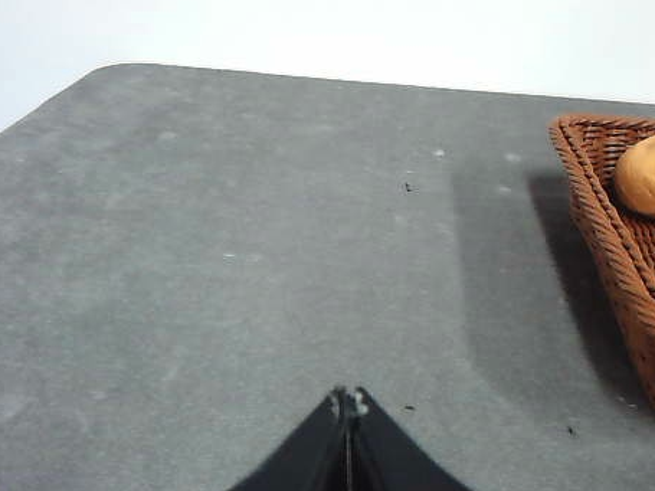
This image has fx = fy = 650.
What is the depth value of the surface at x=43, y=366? Depth: 31.0 centimeters.
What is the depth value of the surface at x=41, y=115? Depth: 59.7 centimeters.
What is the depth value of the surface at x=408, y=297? Depth: 37.6 centimeters.
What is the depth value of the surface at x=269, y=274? Depth: 38.8 centimeters.
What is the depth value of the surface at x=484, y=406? Depth: 30.0 centimeters.
